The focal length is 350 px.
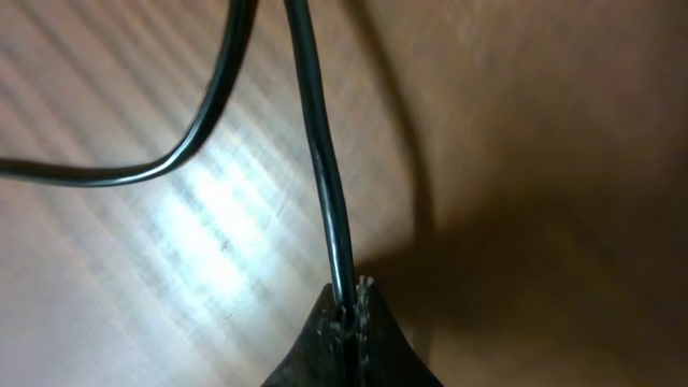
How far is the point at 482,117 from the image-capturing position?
79 millimetres

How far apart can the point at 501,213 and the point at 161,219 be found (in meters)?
0.095

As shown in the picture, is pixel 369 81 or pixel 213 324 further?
pixel 213 324

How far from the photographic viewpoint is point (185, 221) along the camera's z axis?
104 millimetres

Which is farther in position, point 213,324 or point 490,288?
point 213,324

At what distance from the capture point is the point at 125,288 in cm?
11.6

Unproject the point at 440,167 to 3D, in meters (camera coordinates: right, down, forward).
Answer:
(0.024, -0.006, 0.084)

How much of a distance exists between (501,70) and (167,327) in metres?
0.125

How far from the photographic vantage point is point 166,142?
9.8 cm

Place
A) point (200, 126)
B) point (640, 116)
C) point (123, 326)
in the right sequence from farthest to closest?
1. point (123, 326)
2. point (200, 126)
3. point (640, 116)

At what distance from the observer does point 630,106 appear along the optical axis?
0.238 feet

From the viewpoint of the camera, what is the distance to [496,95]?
0.077 metres

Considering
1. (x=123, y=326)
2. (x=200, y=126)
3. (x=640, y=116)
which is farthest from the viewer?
(x=123, y=326)

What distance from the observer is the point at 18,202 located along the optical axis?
0.116 meters

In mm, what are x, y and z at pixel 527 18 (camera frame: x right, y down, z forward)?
(39, -36, 72)

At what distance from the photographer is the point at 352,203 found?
0.091 metres

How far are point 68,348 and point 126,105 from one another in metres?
0.099

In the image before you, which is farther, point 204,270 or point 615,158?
point 204,270

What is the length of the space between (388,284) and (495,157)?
0.043 metres

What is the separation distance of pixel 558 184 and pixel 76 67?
0.131 metres

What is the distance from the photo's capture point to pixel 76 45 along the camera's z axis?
9.6cm

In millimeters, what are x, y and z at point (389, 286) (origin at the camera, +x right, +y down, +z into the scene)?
(13, 26, 95)
